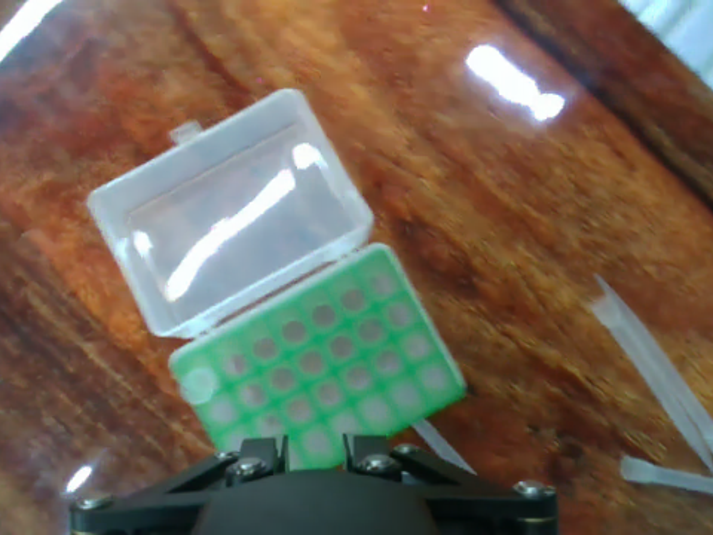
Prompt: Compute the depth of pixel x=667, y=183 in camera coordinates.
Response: 18.5 inches

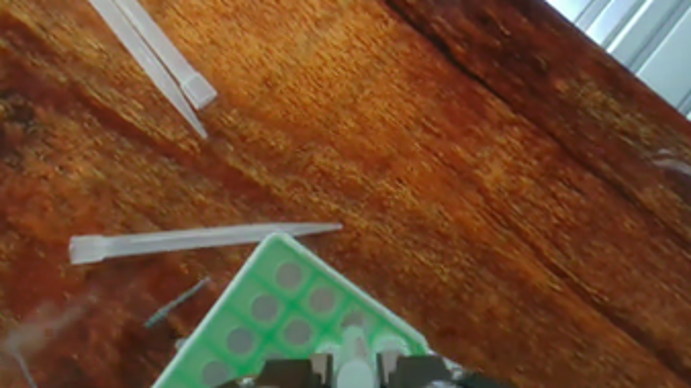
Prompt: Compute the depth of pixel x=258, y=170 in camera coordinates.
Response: 21.1 inches

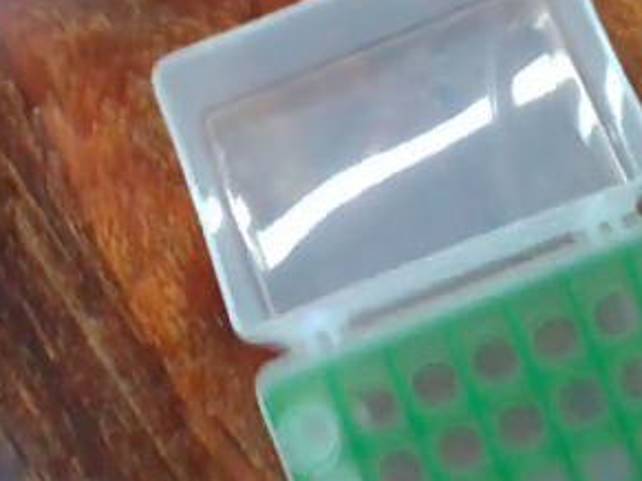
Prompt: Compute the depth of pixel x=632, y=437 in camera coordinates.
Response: 9.9 inches

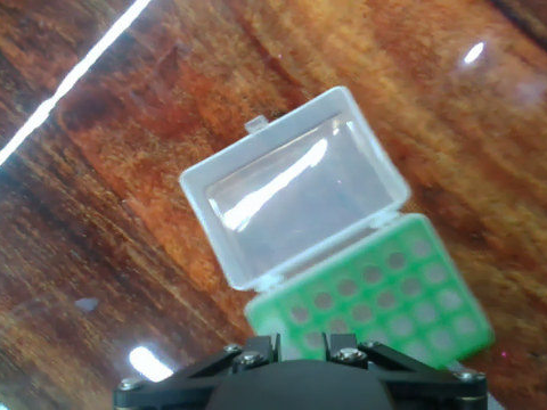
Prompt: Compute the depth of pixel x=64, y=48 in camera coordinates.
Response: 18.0 inches

